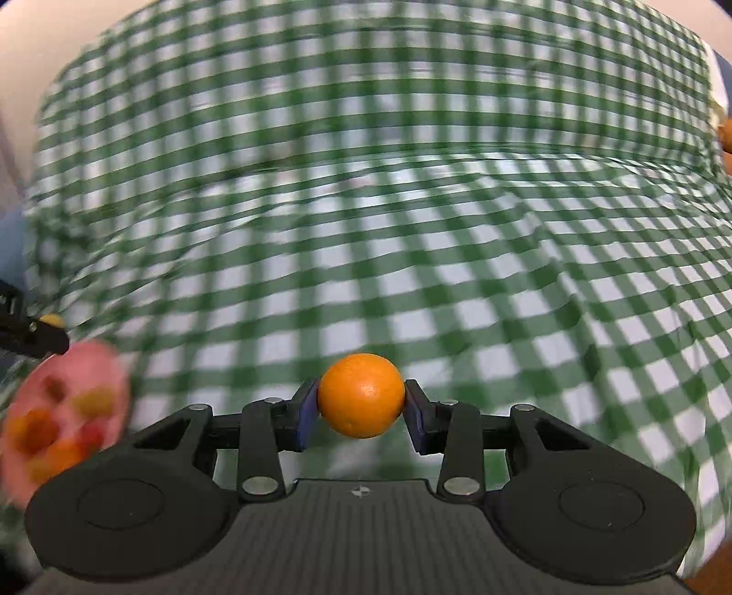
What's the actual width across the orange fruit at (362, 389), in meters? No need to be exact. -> 0.03 m
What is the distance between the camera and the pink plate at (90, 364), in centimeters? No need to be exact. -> 28 cm
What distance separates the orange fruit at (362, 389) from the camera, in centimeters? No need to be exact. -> 12 cm
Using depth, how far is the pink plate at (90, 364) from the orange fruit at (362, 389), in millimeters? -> 334 mm
